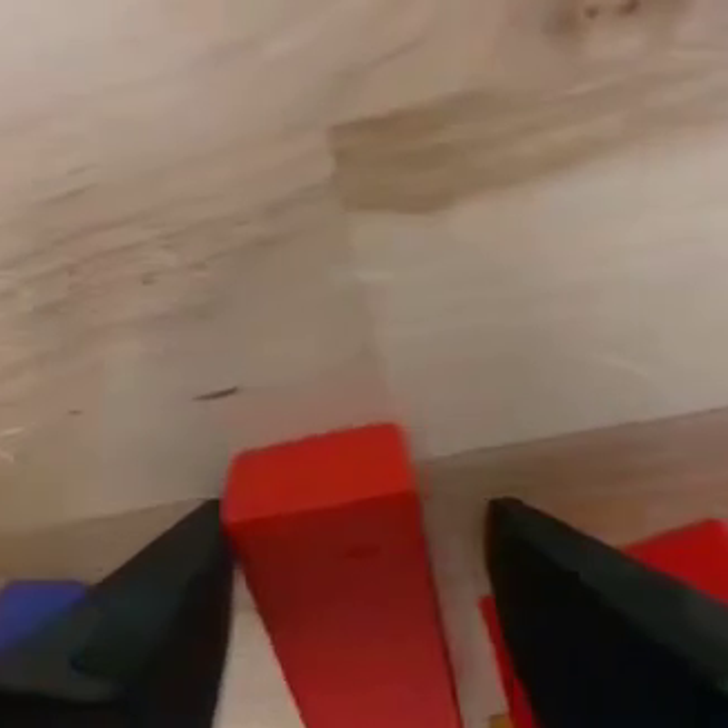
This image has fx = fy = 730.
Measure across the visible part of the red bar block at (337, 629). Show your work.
Actual size ≈ 2.3 cm
Edges: (274, 641), (436, 611)
Size in the image = √((436 − 274)² + (641 − 611)²) = 165 px
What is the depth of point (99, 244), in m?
0.087
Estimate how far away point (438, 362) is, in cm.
9.3
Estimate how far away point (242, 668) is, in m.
0.129
